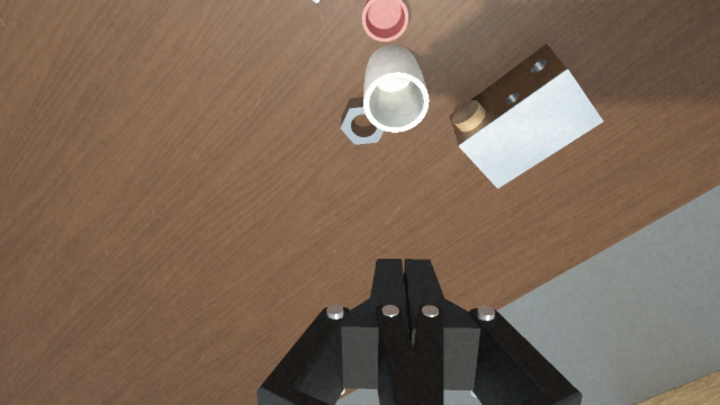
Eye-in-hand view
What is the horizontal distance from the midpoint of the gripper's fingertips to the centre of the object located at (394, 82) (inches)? 2.1 inches
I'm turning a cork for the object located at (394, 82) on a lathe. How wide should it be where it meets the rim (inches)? 1.7 inches
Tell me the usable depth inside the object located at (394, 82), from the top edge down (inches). 2.4 inches
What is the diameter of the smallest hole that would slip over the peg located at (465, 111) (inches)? 1.1 inches
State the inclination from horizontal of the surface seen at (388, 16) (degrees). 0°
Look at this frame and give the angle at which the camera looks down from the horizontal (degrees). 52°
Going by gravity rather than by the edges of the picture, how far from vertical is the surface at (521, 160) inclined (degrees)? 90°
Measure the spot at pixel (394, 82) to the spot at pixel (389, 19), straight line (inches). 2.2 inches
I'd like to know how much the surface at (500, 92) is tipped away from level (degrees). 90°
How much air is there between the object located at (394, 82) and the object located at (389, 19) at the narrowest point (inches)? 0.4 inches
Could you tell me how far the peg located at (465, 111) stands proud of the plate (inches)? 0.4 inches
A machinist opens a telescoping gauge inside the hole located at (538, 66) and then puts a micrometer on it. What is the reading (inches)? 0.6 inches
